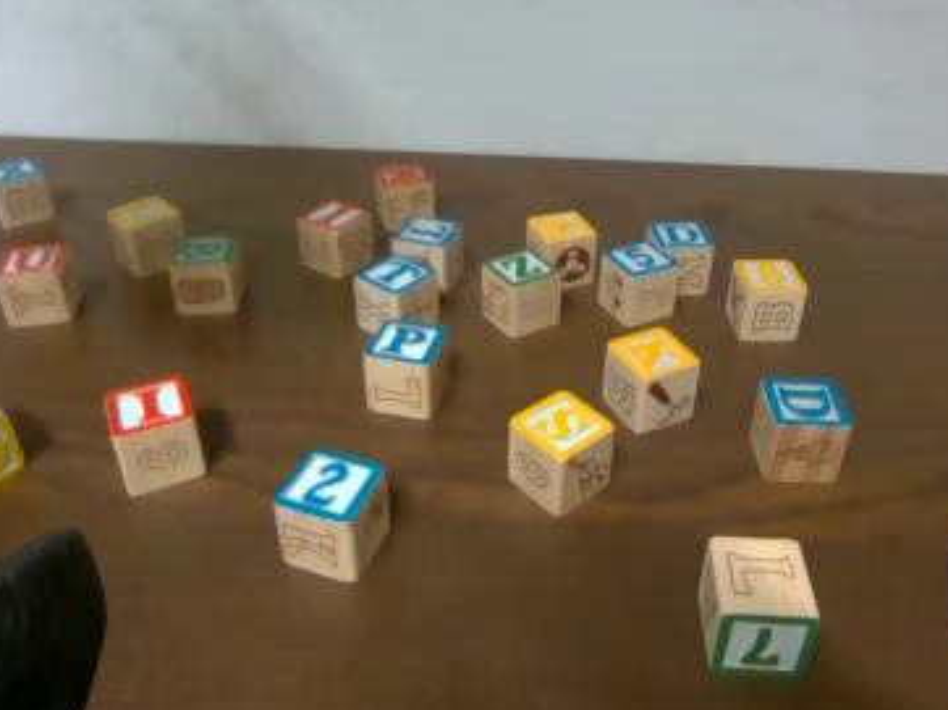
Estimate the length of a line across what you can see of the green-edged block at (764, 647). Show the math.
Real size ≈ 2.9 cm
Edges: (716, 647), (813, 647)
Size in pixels = 813 − 716 = 97 px
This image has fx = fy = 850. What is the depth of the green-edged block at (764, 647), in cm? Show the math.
Distance = focal length × real size / size in pixels = 850 × 2.9 / 97 = 25.4 cm
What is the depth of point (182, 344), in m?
0.411
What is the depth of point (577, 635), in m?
0.276
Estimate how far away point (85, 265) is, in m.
0.473
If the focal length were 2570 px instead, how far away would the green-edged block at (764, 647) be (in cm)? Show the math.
Distance = focal length × real size / size in pixels = 2570 × 2.9 / 97 = 76.8 cm
